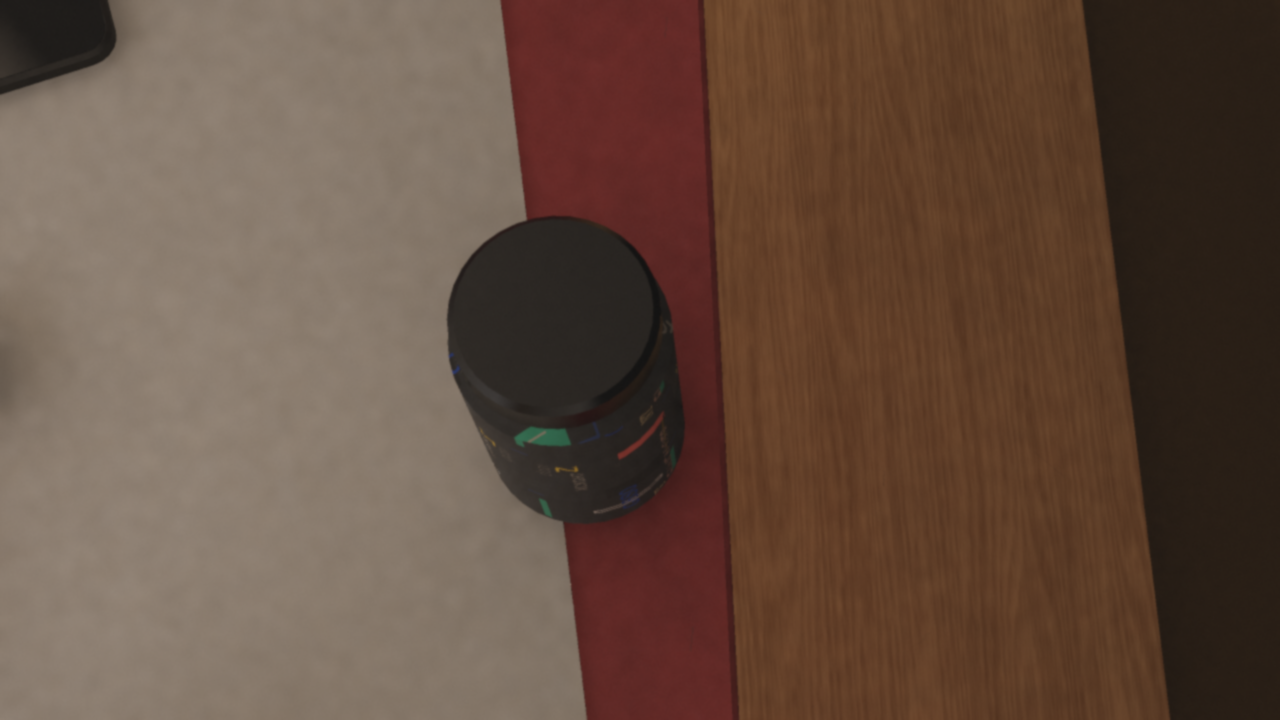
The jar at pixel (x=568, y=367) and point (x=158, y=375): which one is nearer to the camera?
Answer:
The jar at pixel (x=568, y=367)
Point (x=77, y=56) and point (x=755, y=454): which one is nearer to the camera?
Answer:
Point (x=77, y=56)
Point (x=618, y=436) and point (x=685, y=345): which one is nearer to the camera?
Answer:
Point (x=618, y=436)
